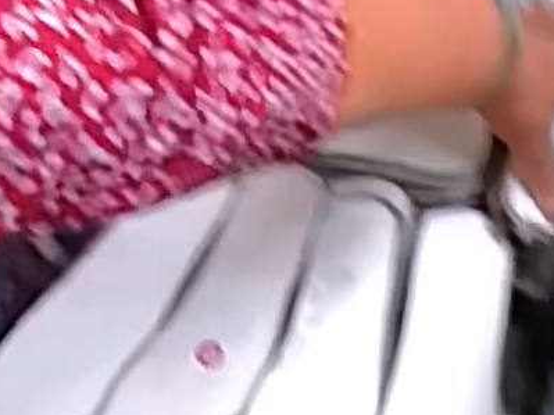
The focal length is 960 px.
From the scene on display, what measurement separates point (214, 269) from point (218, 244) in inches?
0.62

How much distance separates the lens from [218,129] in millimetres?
344

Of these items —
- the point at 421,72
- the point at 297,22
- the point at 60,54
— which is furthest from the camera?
the point at 421,72

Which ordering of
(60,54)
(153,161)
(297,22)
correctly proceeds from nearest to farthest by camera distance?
(60,54) < (153,161) < (297,22)

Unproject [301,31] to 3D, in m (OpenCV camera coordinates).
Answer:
(0.010, -0.067, 0.372)

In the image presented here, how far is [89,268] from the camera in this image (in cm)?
60.6

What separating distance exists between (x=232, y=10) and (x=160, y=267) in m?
0.286

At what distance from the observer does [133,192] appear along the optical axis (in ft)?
1.120

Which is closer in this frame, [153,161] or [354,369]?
[153,161]

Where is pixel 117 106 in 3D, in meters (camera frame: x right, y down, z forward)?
(-0.047, -0.030, 0.302)

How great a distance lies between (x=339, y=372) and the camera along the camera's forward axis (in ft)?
1.820

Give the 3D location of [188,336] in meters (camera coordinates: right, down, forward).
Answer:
(-0.052, 0.077, 0.578)

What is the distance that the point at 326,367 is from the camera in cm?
55.8

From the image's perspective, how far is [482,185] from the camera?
0.598 metres

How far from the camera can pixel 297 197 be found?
60.7 cm

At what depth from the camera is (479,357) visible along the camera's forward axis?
541 millimetres

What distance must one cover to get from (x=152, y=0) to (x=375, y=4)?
167 mm

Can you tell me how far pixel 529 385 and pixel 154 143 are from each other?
44.0 cm

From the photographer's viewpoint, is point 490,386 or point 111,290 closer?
point 490,386

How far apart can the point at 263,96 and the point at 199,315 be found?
25.0 centimetres

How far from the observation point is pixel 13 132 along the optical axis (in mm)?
276

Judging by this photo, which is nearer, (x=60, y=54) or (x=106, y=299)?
(x=60, y=54)
